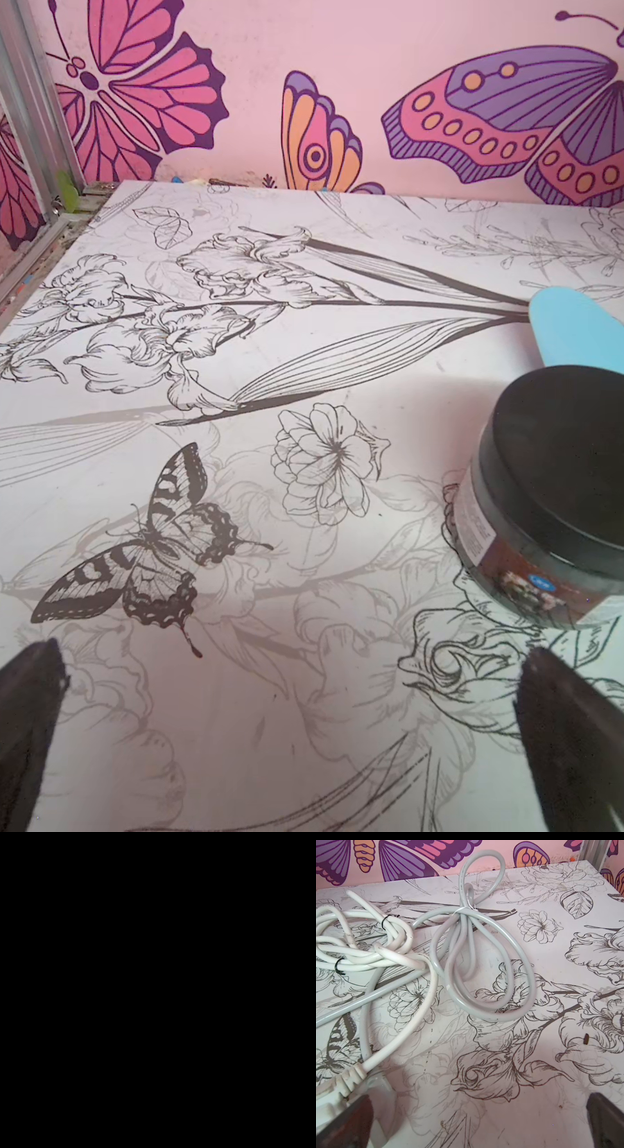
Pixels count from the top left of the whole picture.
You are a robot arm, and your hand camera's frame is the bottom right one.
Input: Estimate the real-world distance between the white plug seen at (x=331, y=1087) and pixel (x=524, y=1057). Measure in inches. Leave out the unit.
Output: 5.7
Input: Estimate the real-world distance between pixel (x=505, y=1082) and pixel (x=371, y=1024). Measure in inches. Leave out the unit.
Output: 5.3
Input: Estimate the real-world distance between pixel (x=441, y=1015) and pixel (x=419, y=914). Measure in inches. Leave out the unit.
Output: 6.7
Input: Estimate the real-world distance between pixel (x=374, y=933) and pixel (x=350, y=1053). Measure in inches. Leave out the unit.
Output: 6.0
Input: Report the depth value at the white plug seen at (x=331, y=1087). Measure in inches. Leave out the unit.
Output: 6.1
